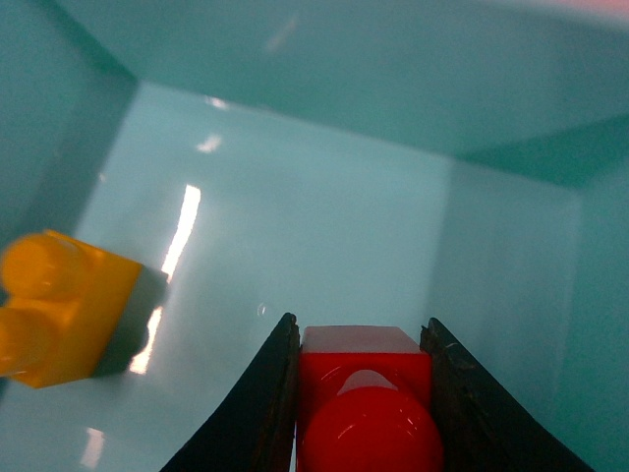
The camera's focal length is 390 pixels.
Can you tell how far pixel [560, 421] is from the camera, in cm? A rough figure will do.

18

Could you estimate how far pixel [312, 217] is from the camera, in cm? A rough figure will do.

21

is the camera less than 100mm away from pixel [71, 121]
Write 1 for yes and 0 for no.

0

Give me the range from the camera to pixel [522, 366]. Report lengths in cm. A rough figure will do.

19

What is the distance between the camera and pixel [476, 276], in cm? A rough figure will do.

20

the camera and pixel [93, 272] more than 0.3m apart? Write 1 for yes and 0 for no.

0

